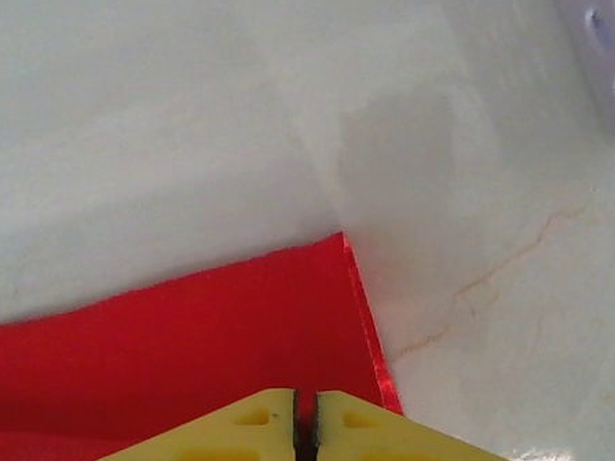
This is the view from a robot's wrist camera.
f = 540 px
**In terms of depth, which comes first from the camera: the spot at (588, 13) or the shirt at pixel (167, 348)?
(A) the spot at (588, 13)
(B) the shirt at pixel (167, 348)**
(A)

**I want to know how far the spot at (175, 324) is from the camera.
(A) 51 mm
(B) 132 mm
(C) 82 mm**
(B)

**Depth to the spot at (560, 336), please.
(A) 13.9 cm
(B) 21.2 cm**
(A)

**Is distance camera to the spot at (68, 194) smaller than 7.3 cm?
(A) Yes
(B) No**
(B)

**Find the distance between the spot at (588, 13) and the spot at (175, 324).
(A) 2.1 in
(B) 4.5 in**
(B)

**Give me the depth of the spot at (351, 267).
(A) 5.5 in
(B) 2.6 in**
(A)

